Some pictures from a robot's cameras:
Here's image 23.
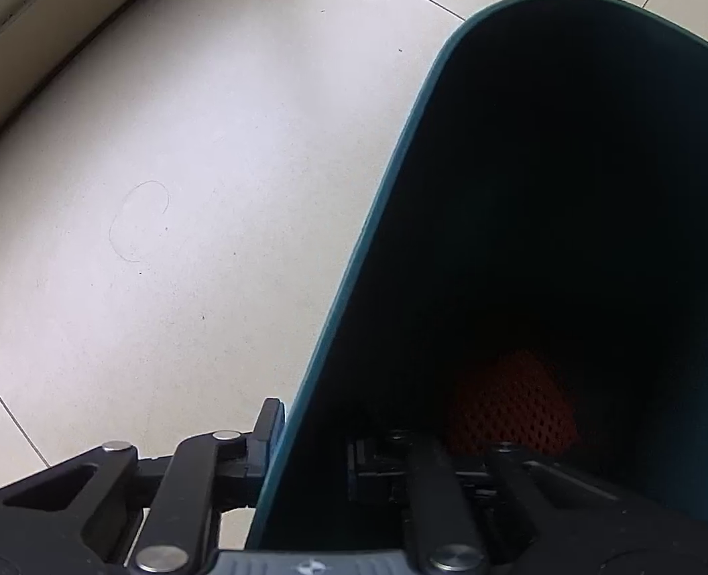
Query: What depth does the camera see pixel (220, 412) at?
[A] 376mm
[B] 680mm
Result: A
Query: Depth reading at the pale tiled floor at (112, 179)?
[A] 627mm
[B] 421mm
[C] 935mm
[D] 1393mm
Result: B
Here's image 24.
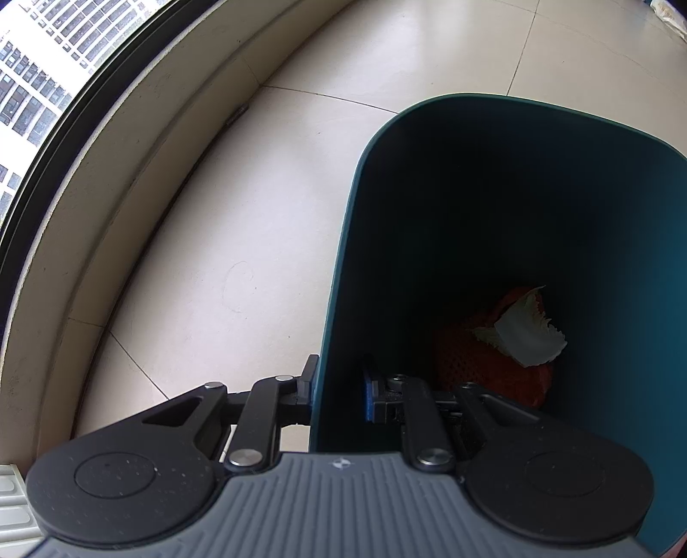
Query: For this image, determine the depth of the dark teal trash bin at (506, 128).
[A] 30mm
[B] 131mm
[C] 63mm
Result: B
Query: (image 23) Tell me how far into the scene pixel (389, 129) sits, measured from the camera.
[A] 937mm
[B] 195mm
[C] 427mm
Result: C
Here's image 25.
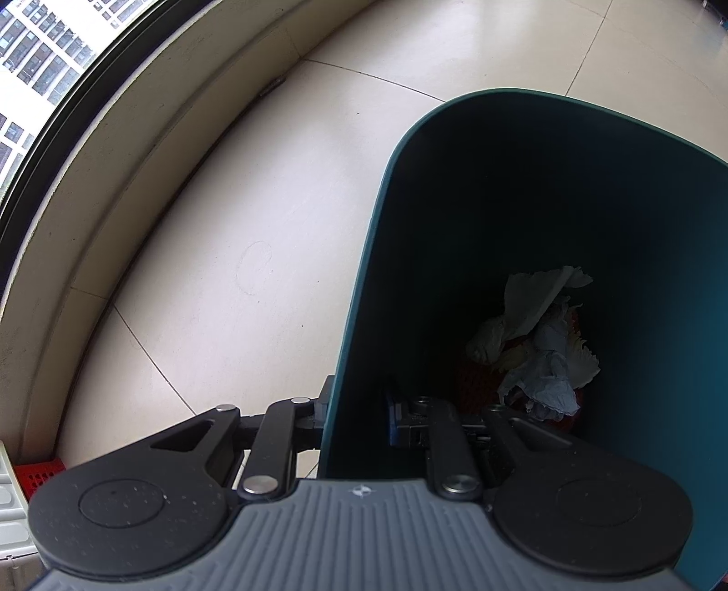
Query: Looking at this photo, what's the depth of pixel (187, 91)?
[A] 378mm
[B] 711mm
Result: A
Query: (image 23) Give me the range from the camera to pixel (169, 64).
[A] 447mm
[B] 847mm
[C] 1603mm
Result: A
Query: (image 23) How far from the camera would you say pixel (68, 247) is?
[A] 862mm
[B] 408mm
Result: B
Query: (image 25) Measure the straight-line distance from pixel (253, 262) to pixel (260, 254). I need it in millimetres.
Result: 14mm
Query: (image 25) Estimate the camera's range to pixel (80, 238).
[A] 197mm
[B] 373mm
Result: B
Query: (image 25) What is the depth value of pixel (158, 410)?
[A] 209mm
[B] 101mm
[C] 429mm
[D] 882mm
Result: C
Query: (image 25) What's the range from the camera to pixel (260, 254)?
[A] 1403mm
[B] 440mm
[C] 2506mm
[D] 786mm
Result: B
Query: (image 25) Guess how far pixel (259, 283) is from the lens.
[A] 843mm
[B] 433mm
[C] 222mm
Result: B
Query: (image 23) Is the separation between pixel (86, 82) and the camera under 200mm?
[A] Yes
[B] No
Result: B
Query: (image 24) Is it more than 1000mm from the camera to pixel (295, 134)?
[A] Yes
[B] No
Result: B
